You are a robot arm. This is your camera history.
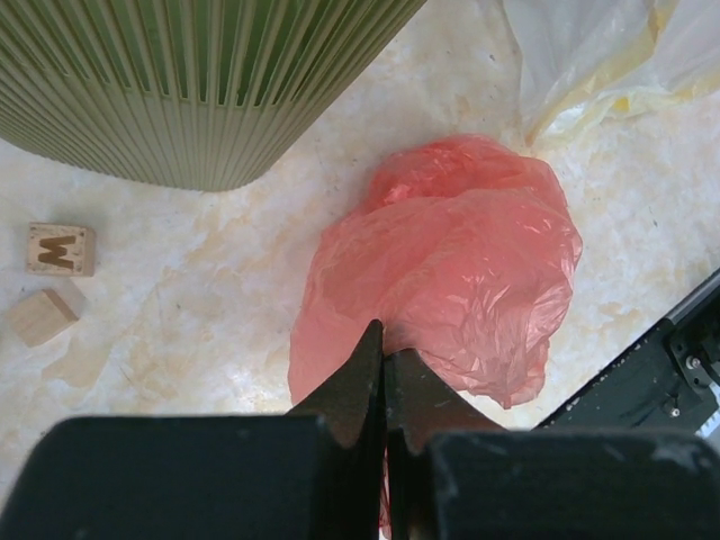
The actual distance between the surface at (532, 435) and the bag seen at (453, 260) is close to 13.4 cm.
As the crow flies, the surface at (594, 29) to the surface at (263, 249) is 27.6 cm.
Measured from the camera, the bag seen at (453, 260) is 16.3 cm away.
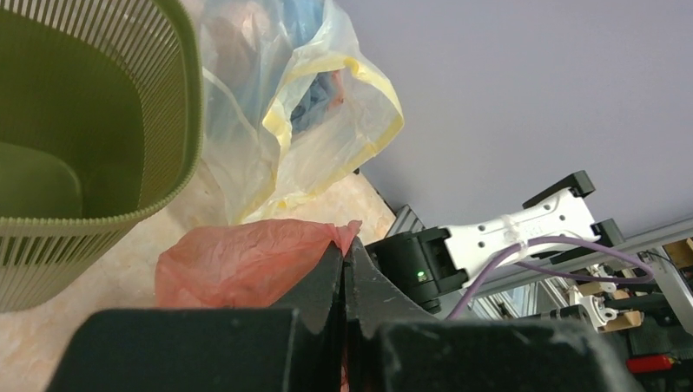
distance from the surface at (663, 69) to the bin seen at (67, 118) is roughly 89.2 cm
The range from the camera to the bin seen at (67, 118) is 42.0 cm.
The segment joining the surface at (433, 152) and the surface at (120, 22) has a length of 68.8 cm.
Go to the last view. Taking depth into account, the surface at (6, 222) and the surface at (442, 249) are 33.3 cm apart.
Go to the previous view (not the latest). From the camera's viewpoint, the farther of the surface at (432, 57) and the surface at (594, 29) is the surface at (432, 57).
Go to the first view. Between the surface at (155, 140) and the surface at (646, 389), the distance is 47.4 cm.
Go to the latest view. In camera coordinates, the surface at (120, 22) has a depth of 33.2 cm.
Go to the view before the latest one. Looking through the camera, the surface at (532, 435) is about 3.2 cm away.
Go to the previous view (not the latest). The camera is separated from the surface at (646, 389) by 45.7 cm.
